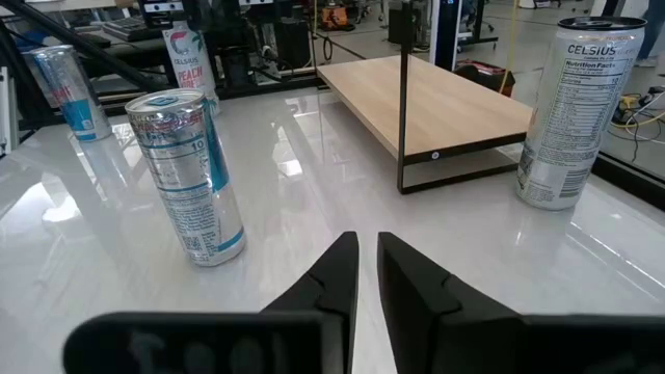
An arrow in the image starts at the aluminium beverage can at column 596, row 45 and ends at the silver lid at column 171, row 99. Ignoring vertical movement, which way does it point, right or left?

Left.

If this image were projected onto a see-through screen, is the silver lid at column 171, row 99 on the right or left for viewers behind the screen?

Right.

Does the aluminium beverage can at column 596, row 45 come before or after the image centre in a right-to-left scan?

Before.

